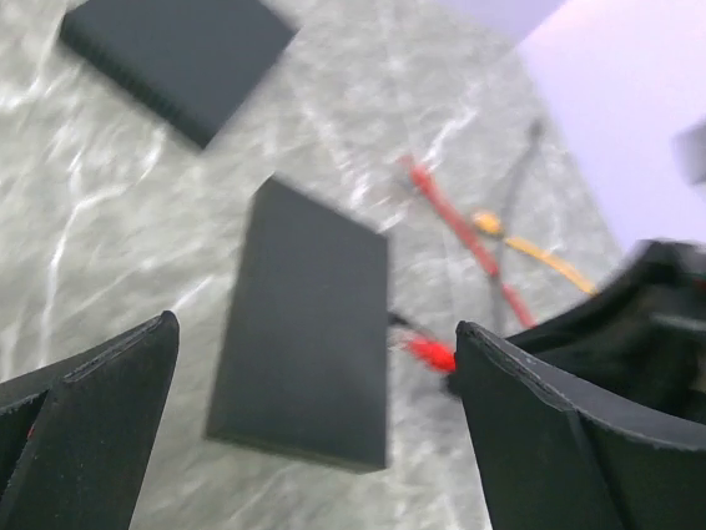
Question: Any idea how far the surface at [277, 475] is from the surface at [75, 94]?
(A) 23.8 cm (B) 13.6 cm
Answer: A

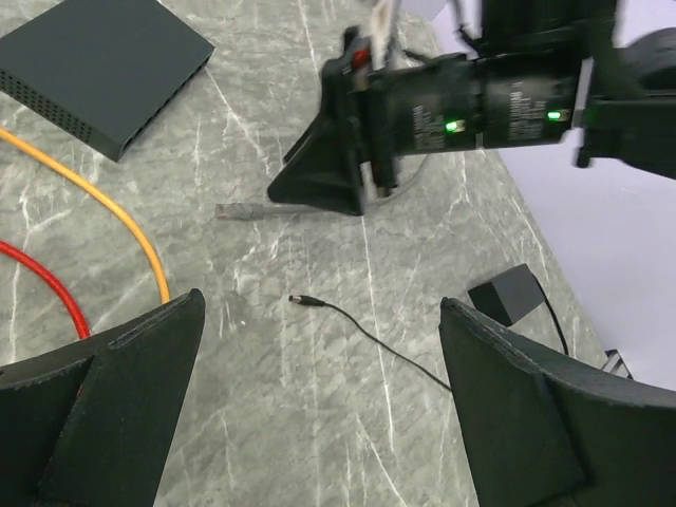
Question: Any idea how far the surface at [620, 396] is from the surface at [245, 267]?
(A) 44.7 cm (B) 21.3 cm (C) 14.6 cm (D) 30.8 cm
Answer: D

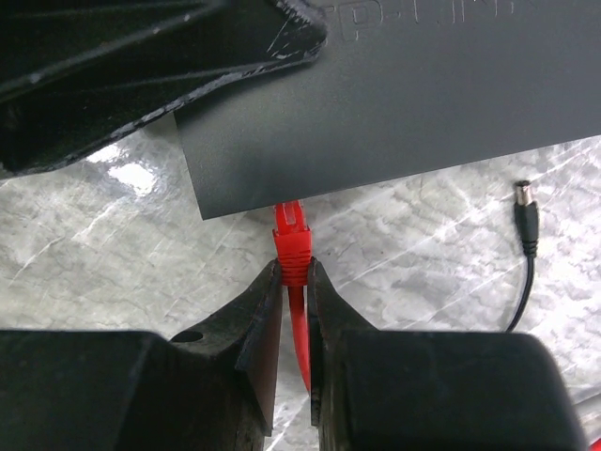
Question: Any idea how far the surface at [169, 117] is from the surface at [456, 53]?
(A) 14.5 cm (B) 9.8 cm
Answer: B

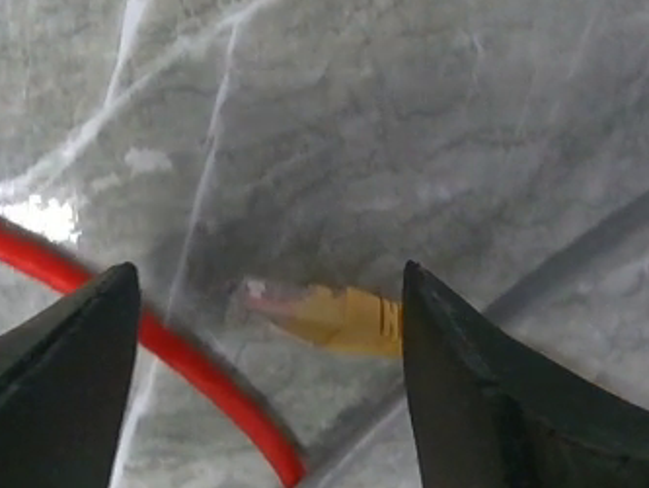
Question: Any idea how far the surface at [644, 129] is from the surface at [168, 477]?
(A) 13.0 cm (B) 6.3 cm (C) 3.0 cm
Answer: A

